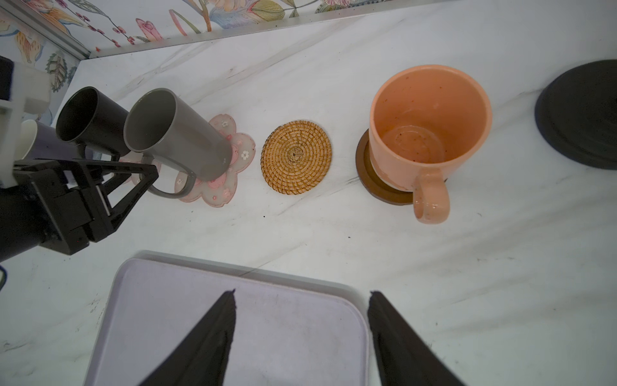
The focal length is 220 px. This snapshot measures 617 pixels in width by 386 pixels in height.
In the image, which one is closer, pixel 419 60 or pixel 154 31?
pixel 419 60

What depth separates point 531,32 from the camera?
270 mm

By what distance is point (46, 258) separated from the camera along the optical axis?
408 mm

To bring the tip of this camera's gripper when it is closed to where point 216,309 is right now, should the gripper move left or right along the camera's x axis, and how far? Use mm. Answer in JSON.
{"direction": "left", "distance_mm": 32}

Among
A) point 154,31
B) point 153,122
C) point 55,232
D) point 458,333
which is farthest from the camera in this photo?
point 154,31

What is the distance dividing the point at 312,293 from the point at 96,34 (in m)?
0.773

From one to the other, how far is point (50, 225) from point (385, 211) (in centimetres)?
31.2

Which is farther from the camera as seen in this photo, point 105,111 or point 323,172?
point 105,111

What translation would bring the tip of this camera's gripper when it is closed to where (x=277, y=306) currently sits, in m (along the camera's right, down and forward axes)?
(-0.030, 0.088, 0.169)

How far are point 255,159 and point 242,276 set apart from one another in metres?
0.158

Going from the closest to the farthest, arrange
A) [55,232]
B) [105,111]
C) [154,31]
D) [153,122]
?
[55,232]
[153,122]
[105,111]
[154,31]

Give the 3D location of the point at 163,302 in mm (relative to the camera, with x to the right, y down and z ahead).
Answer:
(-199, 158, 311)

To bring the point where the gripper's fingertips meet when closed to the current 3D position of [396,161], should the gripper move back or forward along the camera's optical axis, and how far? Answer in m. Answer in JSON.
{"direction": "forward", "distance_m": 0.082}

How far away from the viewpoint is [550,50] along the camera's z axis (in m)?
0.258

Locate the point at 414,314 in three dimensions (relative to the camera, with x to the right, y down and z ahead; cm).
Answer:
(11.9, 12.7, 22.7)

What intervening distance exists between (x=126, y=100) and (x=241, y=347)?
1.687 ft

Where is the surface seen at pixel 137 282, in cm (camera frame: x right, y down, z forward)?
(-25.3, 14.1, 33.2)

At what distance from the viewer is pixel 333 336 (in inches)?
9.43

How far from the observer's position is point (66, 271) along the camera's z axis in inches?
15.14

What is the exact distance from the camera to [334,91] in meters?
0.327

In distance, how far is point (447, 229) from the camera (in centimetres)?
23.9

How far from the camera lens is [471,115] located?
18.3cm

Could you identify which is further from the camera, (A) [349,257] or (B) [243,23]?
(B) [243,23]

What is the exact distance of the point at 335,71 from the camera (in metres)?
0.336

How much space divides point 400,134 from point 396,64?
116 mm

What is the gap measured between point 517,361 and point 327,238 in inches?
7.90

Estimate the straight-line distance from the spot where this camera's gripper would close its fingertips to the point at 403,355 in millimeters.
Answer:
43
